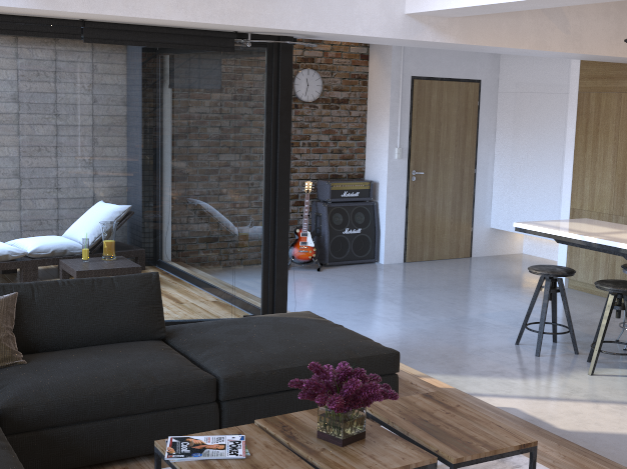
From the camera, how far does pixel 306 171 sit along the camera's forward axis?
994 centimetres

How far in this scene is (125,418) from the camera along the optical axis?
3.91 meters

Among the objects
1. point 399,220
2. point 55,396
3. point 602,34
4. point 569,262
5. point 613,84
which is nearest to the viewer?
point 55,396

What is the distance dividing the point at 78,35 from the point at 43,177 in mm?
1066

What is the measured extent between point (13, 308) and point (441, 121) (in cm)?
677

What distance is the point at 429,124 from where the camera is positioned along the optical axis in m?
10.1

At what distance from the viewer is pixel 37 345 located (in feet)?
14.2

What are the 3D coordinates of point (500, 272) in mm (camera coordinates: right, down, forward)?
(2073, 422, 9757)

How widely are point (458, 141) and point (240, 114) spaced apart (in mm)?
4650

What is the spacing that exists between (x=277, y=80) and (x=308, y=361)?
2542 mm

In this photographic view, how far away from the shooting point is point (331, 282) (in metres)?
8.99

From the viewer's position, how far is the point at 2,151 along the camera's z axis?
19.5 feet

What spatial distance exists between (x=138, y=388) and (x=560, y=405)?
2.76 m

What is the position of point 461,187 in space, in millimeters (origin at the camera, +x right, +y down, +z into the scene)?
(1752, -558, 10448)

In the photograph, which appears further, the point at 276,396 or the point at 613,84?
the point at 613,84

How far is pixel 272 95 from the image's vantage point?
20.4 ft

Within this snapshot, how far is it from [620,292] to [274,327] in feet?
8.30

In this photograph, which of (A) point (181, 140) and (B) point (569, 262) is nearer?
(A) point (181, 140)

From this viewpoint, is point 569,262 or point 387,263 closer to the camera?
point 569,262

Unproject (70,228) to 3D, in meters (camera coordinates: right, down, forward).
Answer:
(-1.64, -0.04, 6.12)

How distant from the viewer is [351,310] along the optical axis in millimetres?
7796

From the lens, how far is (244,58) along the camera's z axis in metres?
6.19

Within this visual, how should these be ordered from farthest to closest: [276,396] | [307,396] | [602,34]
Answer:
[602,34] → [276,396] → [307,396]
